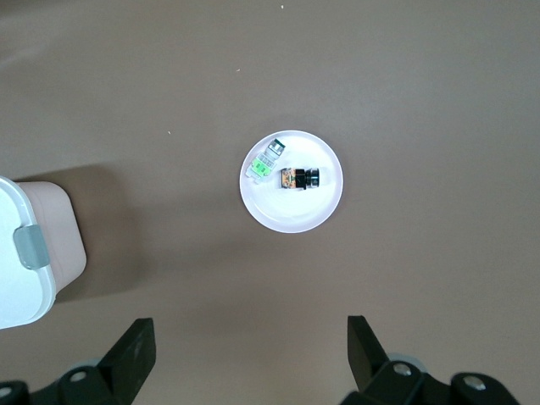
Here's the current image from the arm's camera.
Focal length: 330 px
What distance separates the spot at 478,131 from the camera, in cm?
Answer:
56.9
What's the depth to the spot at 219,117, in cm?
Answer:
58.9
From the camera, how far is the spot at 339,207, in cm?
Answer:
60.4
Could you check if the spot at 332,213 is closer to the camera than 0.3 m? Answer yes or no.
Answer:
no
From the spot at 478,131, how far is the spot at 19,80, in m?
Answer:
0.827
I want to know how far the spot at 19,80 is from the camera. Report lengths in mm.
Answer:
596
